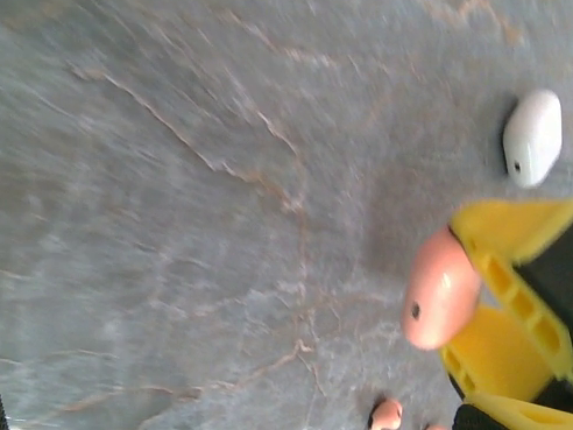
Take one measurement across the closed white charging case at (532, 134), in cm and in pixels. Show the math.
Real size: about 6.2 cm
Endpoints: (532, 91), (532, 187)
Size in the image = 187 - 91 = 96 px
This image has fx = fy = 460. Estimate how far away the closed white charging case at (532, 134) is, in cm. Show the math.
Depth = focal length * real size / size in the image = 460 * 6.2 / 96 = 29.7 cm
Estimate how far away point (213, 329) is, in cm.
16.6
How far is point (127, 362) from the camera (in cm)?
14.5
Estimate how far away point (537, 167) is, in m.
0.294
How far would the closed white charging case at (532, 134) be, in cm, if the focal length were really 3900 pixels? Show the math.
Depth = focal length * real size / size in the image = 3900 * 6.2 / 96 = 251.9 cm
